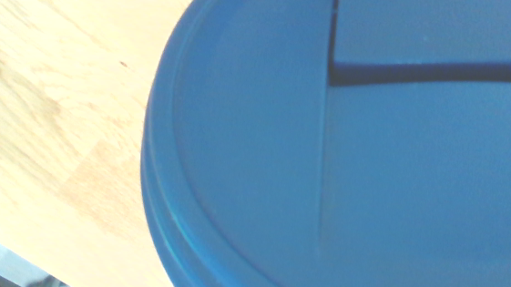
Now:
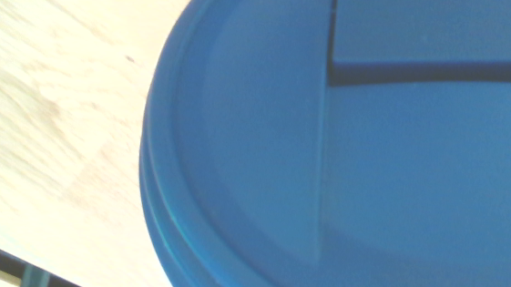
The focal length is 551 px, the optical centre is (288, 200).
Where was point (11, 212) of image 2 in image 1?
[11, 206]
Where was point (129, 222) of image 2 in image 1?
[119, 221]
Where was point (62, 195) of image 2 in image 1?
[58, 190]
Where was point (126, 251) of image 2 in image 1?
[115, 251]
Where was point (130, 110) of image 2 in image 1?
[123, 111]
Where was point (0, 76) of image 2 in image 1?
[11, 76]
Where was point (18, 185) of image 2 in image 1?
[19, 179]
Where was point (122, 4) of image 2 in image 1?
[119, 16]
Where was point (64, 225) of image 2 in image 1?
[58, 221]
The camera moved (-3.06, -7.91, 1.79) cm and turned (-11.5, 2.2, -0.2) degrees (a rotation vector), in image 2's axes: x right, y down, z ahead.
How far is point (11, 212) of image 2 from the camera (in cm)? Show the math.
Same point in image 1: (11, 206)
Lens distortion: small
Without the rotation = (11, 206) rotated by (11.5, -2.2, 0.2) degrees = (-21, 92)
Shift in y = 92 − 212 = -120 px
Pixels from centre = 92 − 200 = -108 px
Depth = (focal length × move down − pixels from centre × move ahead) ÷ shift = (551 × (-7.91) − (-108) × 1.79) ÷ (-120) = (-4358.41 − (-193.32)) ÷ (-120) = -4165.09 ÷ (-120) = 34.7 cm
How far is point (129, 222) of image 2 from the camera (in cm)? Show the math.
Same point in image 1: (119, 221)
Lens distortion: small
Without the rotation = (119, 221) rotated by (11.5, -2.2, 0.2) degrees = (93, 108)
Shift in y = 108 − 222 = -114 px
Pixels from centre = 108 − 200 = -92 px
Depth = (focal length × move down − pixels from centre × move ahead) ÷ shift = (551 × (-7.91) − (-92) × 1.79) ÷ (-114) = (-4358.41 − (-164.68)) ÷ (-114) = -4193.73 ÷ (-114) = 36.8 cm
